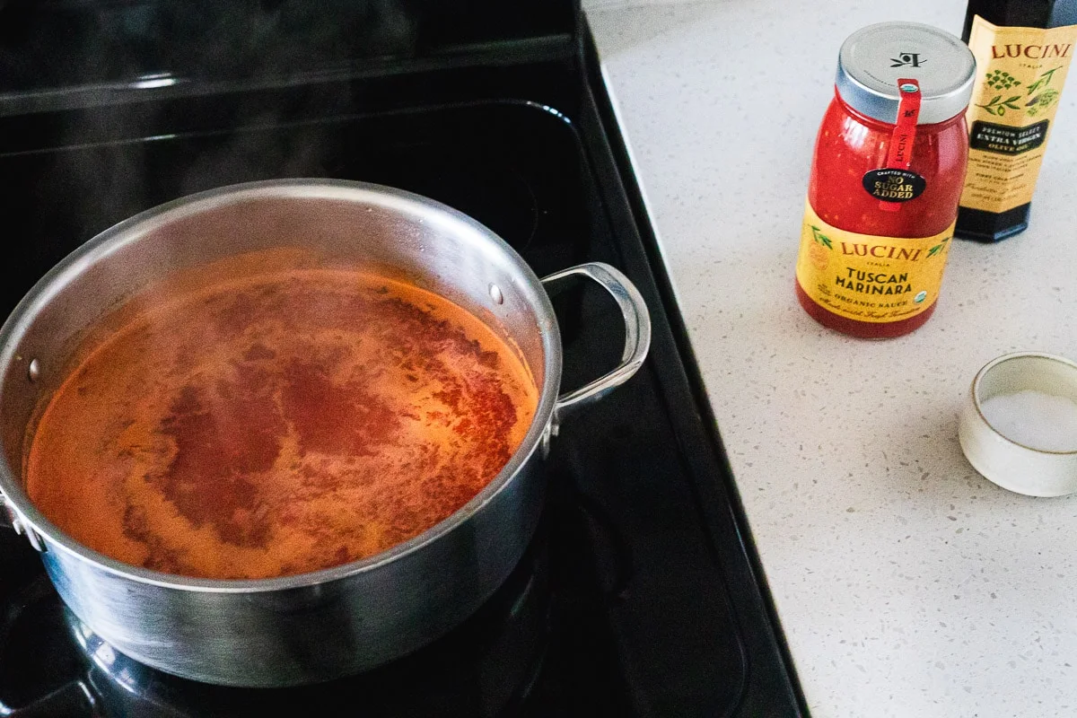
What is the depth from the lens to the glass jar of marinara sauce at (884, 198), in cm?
77.4
